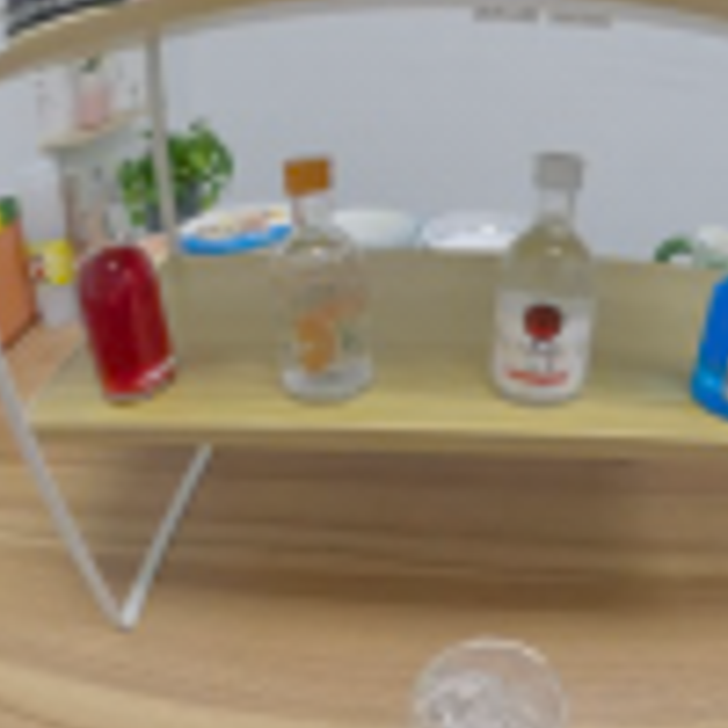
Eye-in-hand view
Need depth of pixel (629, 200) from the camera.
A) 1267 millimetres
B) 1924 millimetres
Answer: B
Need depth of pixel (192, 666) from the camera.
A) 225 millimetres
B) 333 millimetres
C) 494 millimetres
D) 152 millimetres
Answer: B
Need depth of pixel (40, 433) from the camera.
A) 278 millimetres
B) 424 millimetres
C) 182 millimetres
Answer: A
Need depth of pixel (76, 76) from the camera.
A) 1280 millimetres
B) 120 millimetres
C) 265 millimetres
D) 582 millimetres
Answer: A
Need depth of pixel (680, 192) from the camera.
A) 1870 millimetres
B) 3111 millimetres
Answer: A
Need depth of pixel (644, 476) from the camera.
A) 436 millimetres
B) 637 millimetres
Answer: A
